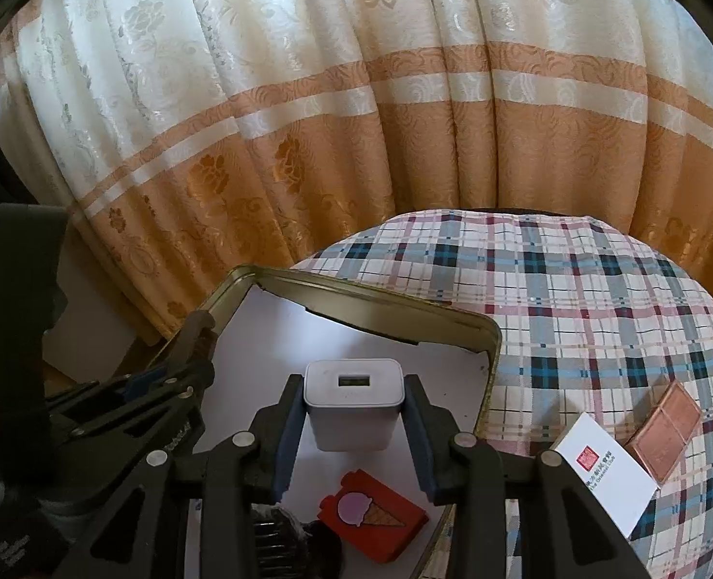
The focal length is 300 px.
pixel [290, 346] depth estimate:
0.207 m.
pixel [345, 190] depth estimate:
0.428 m.
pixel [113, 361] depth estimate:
0.971 m.
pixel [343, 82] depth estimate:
0.275 m.
